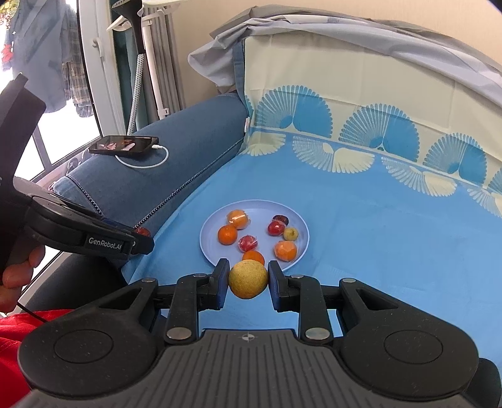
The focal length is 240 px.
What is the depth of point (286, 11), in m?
0.564
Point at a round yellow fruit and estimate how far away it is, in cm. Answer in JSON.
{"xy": [247, 279], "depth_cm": 12.3}
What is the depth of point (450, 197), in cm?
48.3
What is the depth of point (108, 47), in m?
0.729
